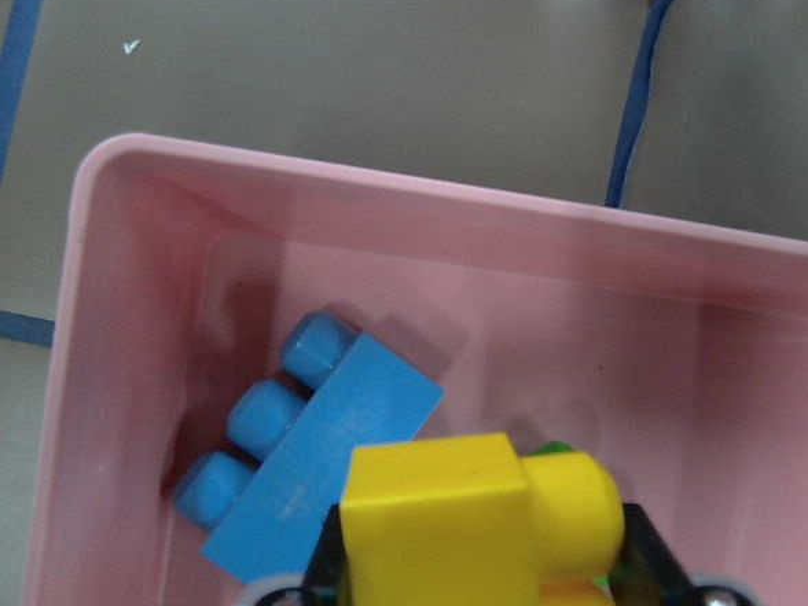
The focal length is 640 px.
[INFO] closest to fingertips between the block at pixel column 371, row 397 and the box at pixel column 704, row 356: The block
